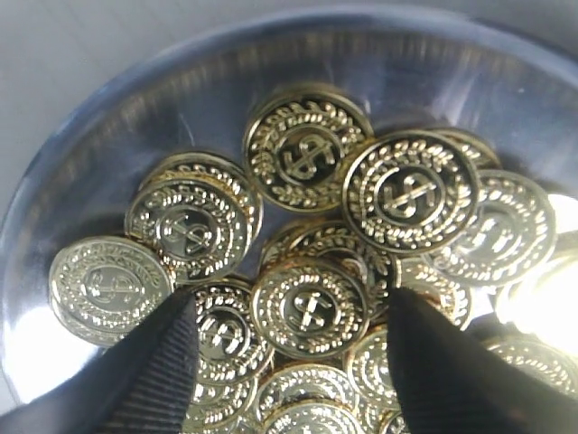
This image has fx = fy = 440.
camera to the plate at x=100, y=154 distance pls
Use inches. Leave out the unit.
4.6
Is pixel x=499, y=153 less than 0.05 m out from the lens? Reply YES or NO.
NO
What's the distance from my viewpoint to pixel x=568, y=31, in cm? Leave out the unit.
10.6
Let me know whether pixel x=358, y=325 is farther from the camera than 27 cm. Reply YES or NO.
NO
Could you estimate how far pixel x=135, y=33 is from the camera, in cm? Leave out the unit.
11.3
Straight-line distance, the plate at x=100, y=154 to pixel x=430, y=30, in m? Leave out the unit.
0.087
